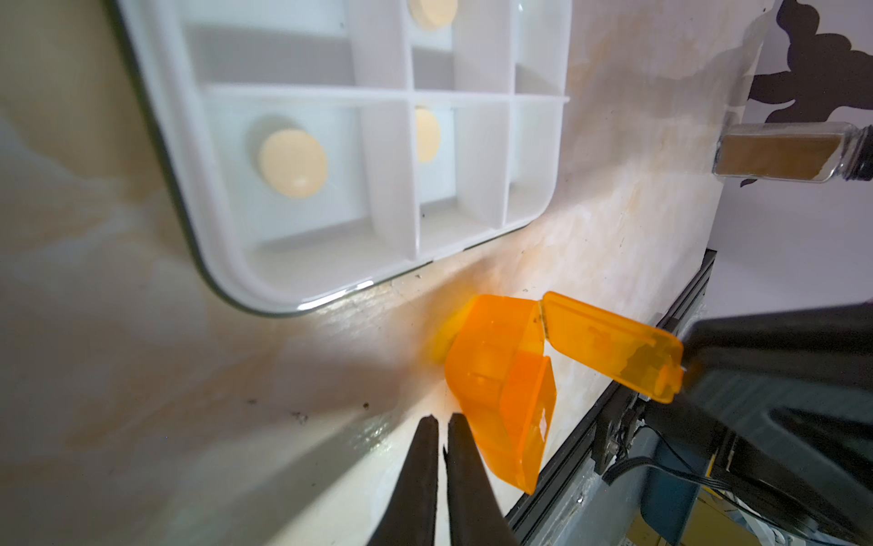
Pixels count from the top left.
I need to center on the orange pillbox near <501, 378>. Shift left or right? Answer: It's right for the orange pillbox near <501, 378>.
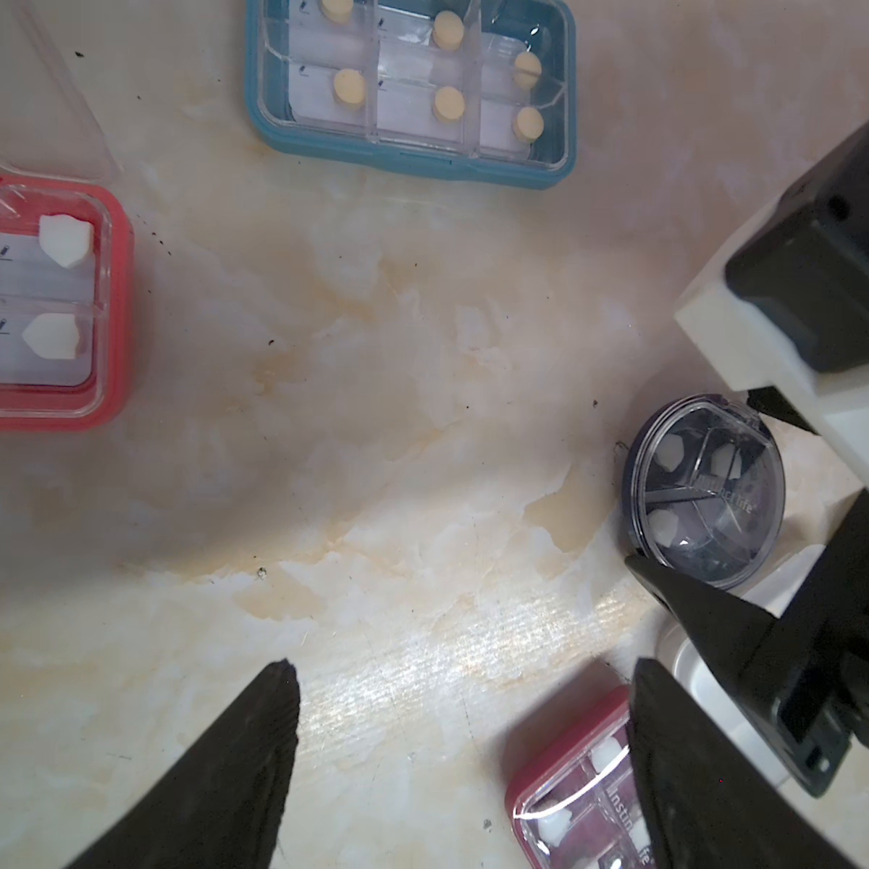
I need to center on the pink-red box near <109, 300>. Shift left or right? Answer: It's left for the pink-red box near <109, 300>.
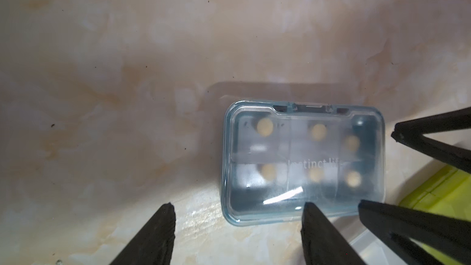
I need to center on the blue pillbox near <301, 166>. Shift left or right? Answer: It's right for the blue pillbox near <301, 166>.
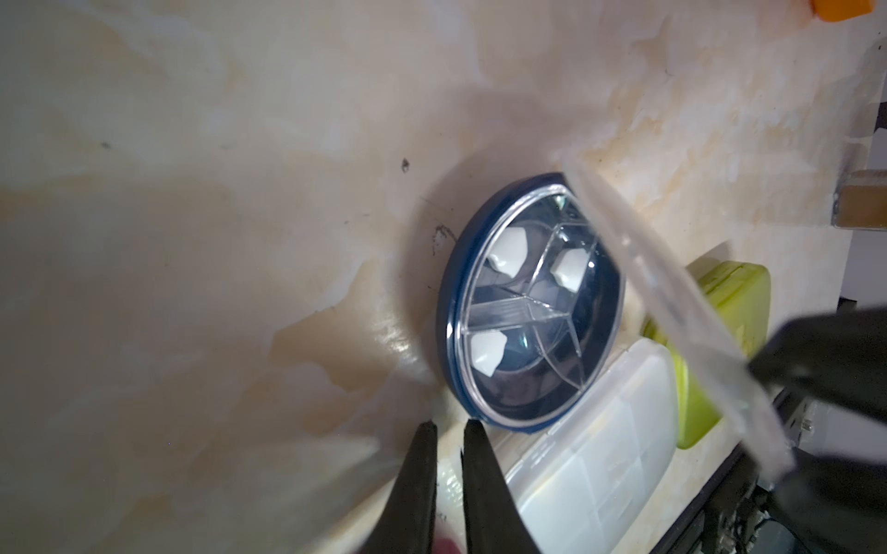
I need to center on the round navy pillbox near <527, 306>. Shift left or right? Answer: It's right for the round navy pillbox near <527, 306>.
